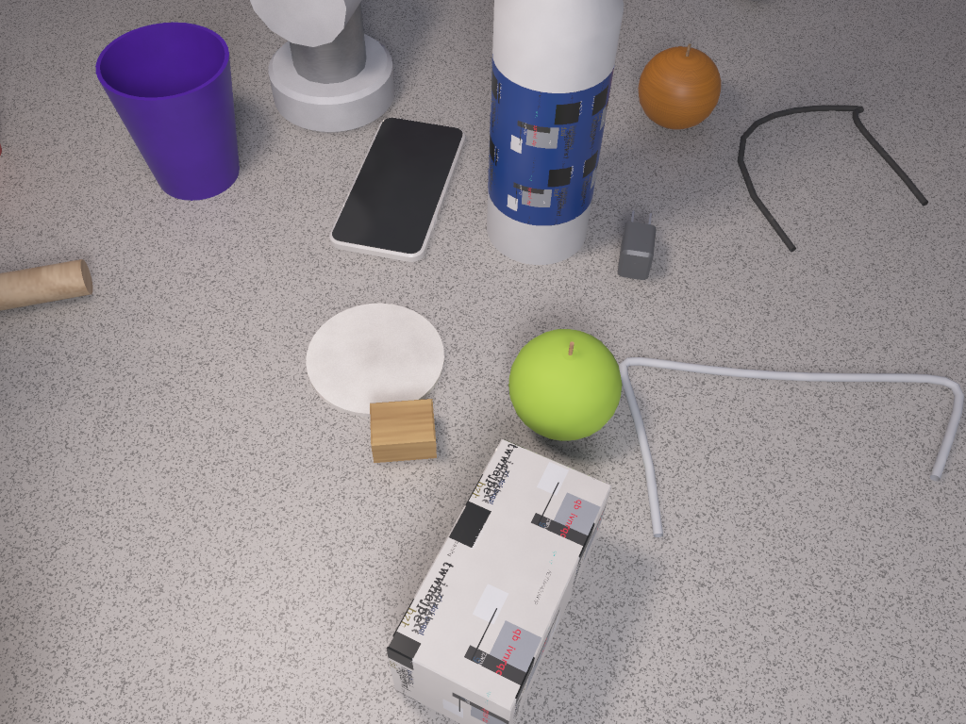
**Question:** Please report the distance between the lens and the cup at <181, 123>.
Options: 60.1cm | 34.6cm | 104.4cm
**Answer:** 60.1cm

**Question:** Please report the distance between the lens and the plug at <637, 250>.
Options: 32.7cm | 61.0cm | 17.5cm
**Answer:** 61.0cm

**Question:** Please report the distance between the lens and the block at <403, 431>.
Options: 52.4cm | 404.4cm | 103.6cm | 204.7cm
**Answer:** 52.4cm

**Question:** Please report the distance between the lens and the point at <307, 528>.
Options: 25.3cm | 51.0cm | 36.0cm | 72.4cm
**Answer:** 51.0cm

**Question:** Please report the distance between the lens and the point at <496, 304>.
Options: 124.8cm | 61.4cm
**Answer:** 61.4cm

**Question:** Please report the distance between the lens and the box at <498, 588>.
Options: 72.1cm | 41.9cm
**Answer:** 41.9cm

**Question:** How far away does the point at <496, 653> sit from the point where this was shot?
Options: 82.1cm | 57.3cm | 40.0cm | 27.9cm
**Answer:** 40.0cm

**Question:** If I'm looking through this camera, how far away is the point at <639, 271>?
Options: 99.1cm | 24.5cm | 62.2cm | 39.0cm
**Answer:** 62.2cm

